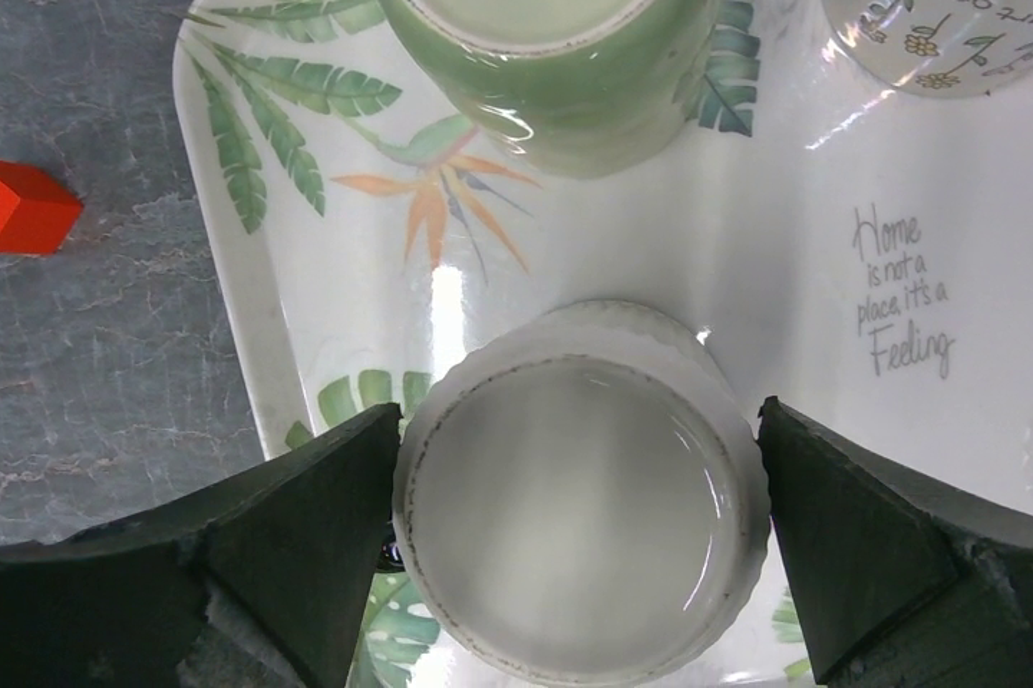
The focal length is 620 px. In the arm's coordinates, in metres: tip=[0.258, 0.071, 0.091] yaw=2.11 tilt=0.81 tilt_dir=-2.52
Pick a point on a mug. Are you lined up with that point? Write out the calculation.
Mug: pixel (560, 70)
Where the gripper would land if lowered straight down: (578, 415)
Offset right in the picture ≈ -0.003 m
Offset up in the picture ≈ 0.077 m
Picture right, in the arm's axes = (cos(yaw), sin(yaw)) = (cos(2.11), sin(2.11)) = (-0.513, 0.858)
Picture up, in the arm's axes = (-sin(yaw), cos(yaw)) = (-0.858, -0.513)
Move = offset right * picture right + offset up * picture up = -0.003 * (-0.513, 0.858) + 0.077 * (-0.858, -0.513) = (-0.065, -0.042) m
Target = tip + move = (0.258, 0.071) + (-0.065, -0.042) = (0.193, 0.029) m
Length of the move = sqrt((-0.065)^2 + (-0.042)^2) = 0.077 m
Lined up (within 0.02 m)? 0.077 >= 0.02, so no
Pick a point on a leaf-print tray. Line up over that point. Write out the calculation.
Leaf-print tray: pixel (848, 211)
Where the gripper would land if lowered straight down: (578, 415)
Offset right in the picture ≈ 0.085 m
Offset up in the picture ≈ 0.058 m
Picture right, in the arm's axes = (cos(yaw), sin(yaw)) = (cos(2.11), sin(2.11)) = (-0.513, 0.858)
Picture up, in the arm's axes = (-sin(yaw), cos(yaw)) = (-0.858, -0.513)
Move = offset right * picture right + offset up * picture up = 0.085 * (-0.513, 0.858) + 0.058 * (-0.858, -0.513) = (-0.093, 0.043) m
Target = tip + move = (0.258, 0.071) + (-0.093, 0.043) = (0.165, 0.114) m
Length of the move = sqrt((-0.093)^2 + 0.043^2) = 0.102 m
Lined up already (within 0.02 m)? 0.102 >= 0.02, so no
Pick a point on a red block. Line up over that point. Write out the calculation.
Red block: pixel (27, 207)
Where the gripper would land if lowered straight down: (578, 415)
Offset right in the picture ≈ -0.208 m
Offset up in the picture ≈ 0.061 m
Picture right, in the arm's axes = (cos(yaw), sin(yaw)) = (cos(2.11), sin(2.11)) = (-0.513, 0.858)
Picture up, in the arm's axes = (-sin(yaw), cos(yaw)) = (-0.858, -0.513)
Move = offset right * picture right + offset up * picture up = -0.208 * (-0.513, 0.858) + 0.061 * (-0.858, -0.513) = (0.054, -0.210) m
Target = tip + move = (0.258, 0.071) + (0.054, -0.210) = (0.312, -0.139) m
Length of the move = sqrt(0.054^2 + (-0.210)^2) = 0.217 m
Lined up already (within 0.02 m)? 0.217 >= 0.02, so no
